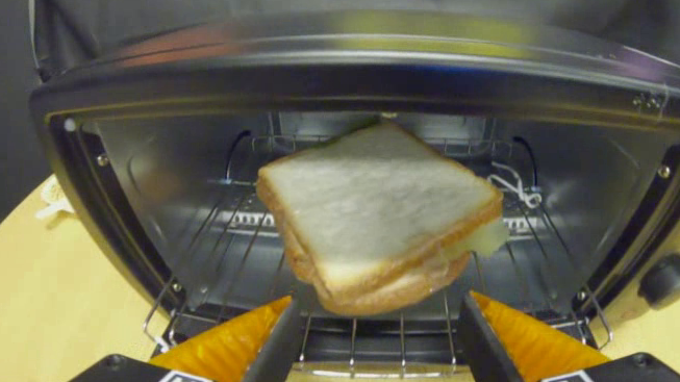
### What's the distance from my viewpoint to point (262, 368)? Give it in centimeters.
9.7 cm.

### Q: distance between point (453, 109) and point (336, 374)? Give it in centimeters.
18.0 cm.

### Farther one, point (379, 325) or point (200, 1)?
Point (200, 1).

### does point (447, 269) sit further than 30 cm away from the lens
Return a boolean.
False

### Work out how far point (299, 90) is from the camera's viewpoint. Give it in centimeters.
7.7 cm.

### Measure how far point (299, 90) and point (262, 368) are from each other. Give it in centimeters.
9.8 cm.

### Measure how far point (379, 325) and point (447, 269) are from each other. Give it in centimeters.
5.9 cm.

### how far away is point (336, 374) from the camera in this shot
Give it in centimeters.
17.6 cm.

